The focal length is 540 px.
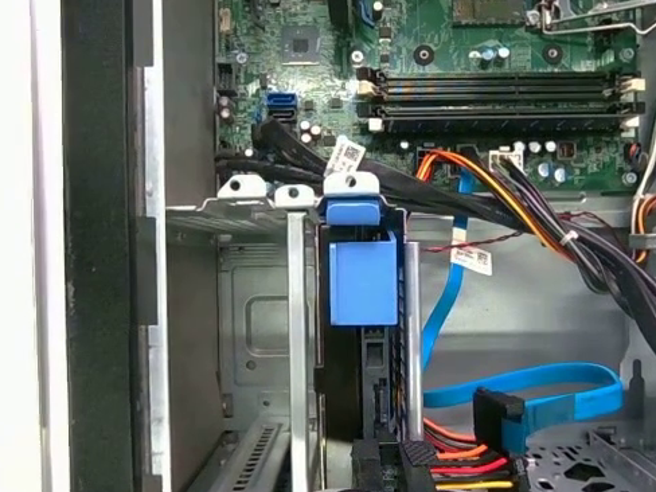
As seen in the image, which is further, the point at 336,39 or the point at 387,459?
the point at 336,39

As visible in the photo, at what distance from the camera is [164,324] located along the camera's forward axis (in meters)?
0.161

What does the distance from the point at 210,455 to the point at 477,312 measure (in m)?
0.174

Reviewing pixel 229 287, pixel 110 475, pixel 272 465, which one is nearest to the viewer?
pixel 110 475

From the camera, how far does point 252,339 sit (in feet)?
1.049

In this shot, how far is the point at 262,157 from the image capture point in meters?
0.285

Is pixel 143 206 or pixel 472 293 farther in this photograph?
pixel 472 293

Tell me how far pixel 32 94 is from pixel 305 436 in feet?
0.950

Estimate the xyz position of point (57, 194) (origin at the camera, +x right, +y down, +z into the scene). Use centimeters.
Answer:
(-16.7, -3.2, 33.8)

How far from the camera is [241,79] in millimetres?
313

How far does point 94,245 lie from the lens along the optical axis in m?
0.154

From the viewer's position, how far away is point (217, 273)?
32.1 centimetres

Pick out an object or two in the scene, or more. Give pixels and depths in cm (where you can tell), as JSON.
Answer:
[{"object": "disk", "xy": [362, 285], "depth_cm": 16.7}, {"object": "blue cable", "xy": [574, 391]}, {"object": "motherboard", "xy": [494, 79], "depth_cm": 30.2}, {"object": "drive cage", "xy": [253, 320], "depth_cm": 32.0}]

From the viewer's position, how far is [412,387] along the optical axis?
0.578ft

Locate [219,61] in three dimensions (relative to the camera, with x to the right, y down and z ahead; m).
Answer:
(-0.062, -0.106, 0.312)

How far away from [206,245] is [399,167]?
4.61 inches

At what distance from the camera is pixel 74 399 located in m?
0.153

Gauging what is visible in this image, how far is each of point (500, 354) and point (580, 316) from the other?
5.4 cm
